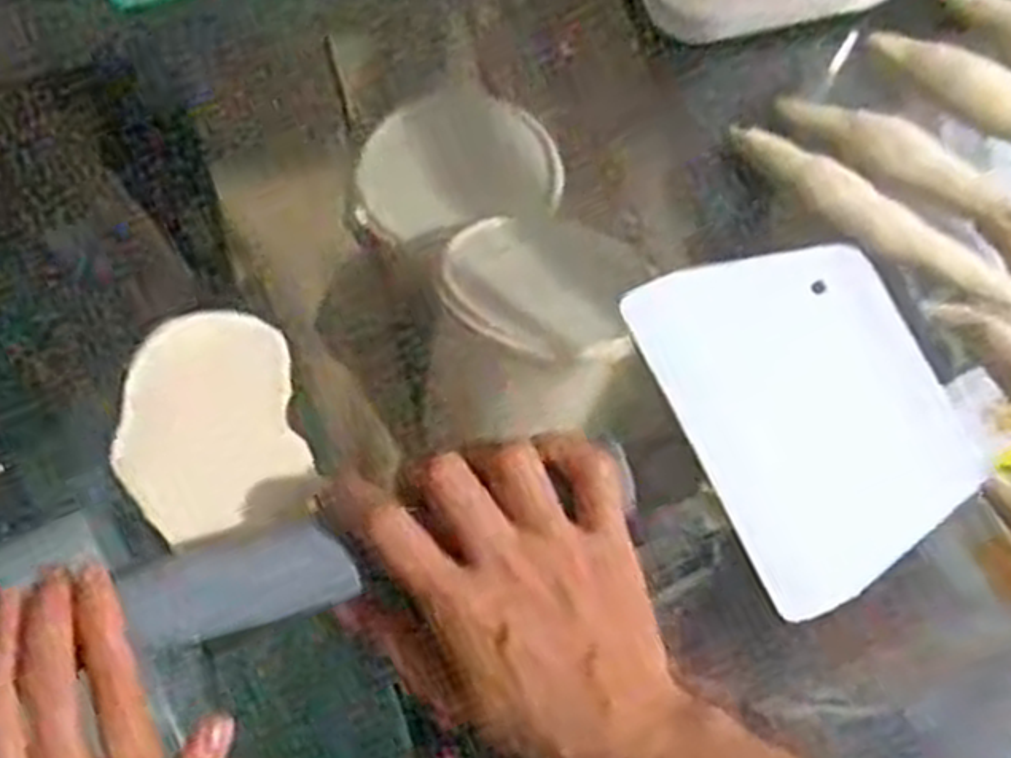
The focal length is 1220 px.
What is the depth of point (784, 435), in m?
0.506
